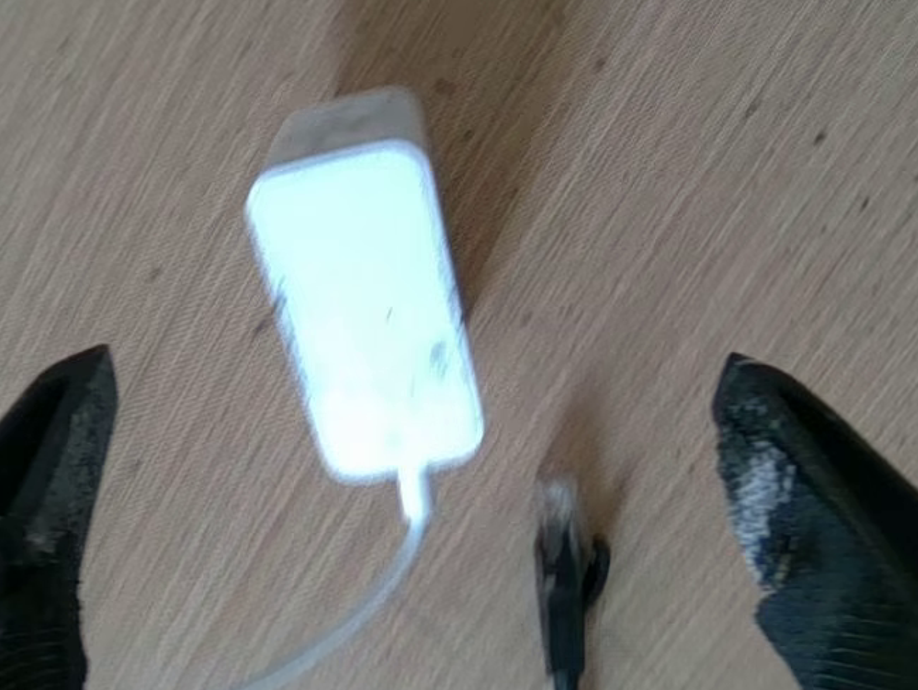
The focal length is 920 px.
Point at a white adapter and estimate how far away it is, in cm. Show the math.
Location: (342, 208)
Endpoints: (274, 308), (451, 269)
Size in pixels = √((451 − 274)² + (308 − 269)²) = 181 px
Physical size ≈ 2.8 cm
Distance = focal length × physical size ÷ size in pixels = 920 × 2.8 ÷ 181 = 14.2 cm
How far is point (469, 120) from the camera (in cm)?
18.4
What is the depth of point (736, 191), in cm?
18.1
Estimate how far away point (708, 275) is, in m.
0.185
